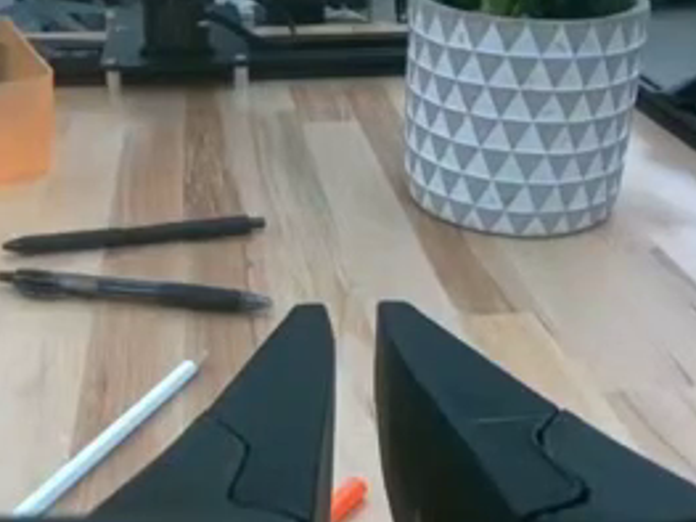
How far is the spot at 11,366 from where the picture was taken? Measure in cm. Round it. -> approx. 37 cm
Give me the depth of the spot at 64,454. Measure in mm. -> approx. 331 mm
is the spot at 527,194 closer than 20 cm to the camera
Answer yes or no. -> no
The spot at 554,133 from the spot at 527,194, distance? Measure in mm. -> approx. 38 mm
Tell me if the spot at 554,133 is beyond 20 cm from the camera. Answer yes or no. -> yes
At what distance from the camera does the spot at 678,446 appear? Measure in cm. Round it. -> approx. 35 cm
